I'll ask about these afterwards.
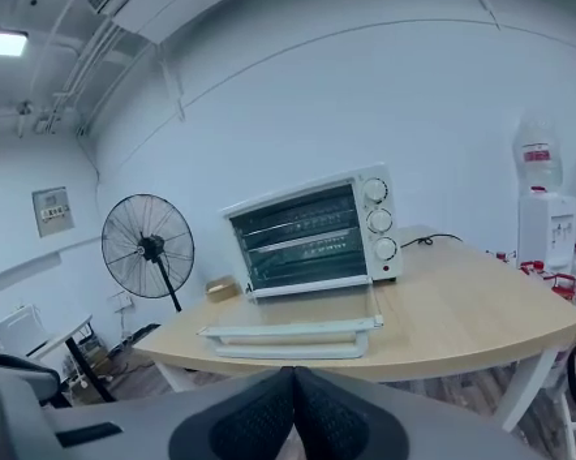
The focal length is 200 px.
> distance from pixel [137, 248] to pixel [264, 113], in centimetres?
I'd say 134 centimetres.
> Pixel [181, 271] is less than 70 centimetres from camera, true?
No
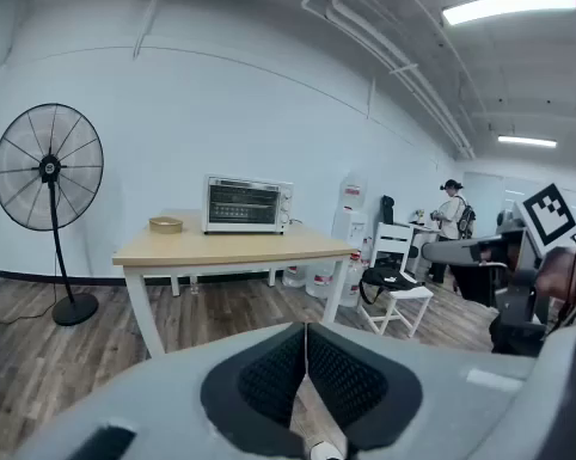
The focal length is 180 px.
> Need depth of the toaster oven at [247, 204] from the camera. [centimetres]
That's 85 centimetres.
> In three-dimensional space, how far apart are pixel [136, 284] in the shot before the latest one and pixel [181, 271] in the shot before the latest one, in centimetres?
37 centimetres or so.
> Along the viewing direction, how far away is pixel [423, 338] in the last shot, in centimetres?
Looks like 118 centimetres.
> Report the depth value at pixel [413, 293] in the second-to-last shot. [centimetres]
Depth: 36 centimetres.
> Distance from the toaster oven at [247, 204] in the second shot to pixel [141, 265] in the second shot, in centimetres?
My estimate is 50 centimetres.
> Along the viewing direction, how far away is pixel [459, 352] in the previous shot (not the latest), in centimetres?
It's roughly 17 centimetres from the lens.
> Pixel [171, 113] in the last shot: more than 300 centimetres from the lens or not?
No
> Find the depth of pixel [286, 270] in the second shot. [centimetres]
Pixel [286, 270] in the second shot sits about 198 centimetres away.
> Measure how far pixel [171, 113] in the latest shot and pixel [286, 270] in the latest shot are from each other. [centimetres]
About 186 centimetres apart.
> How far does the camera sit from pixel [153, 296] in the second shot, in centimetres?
That's 143 centimetres.
